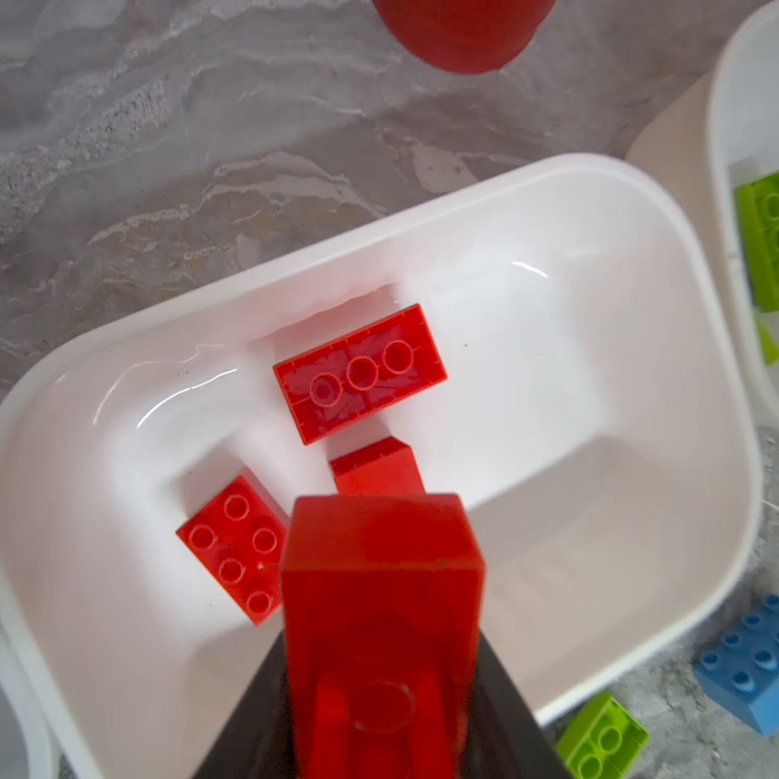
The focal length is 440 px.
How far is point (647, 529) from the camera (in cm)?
18.5
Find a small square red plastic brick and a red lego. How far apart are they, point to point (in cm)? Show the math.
Small square red plastic brick: at (379, 469), depth ≈ 16.5 cm
Red lego: at (374, 366), depth ≈ 17.4 cm
Gap in the image plane ≈ 3.7 cm
Depth gap = 17.4 − 16.5 = 0.9 cm
Distance = √(gap in the image plane² + depth gap²) = √(3.7² + 0.9²) = 3.8 cm
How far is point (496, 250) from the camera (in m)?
0.187
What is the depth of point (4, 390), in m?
0.168
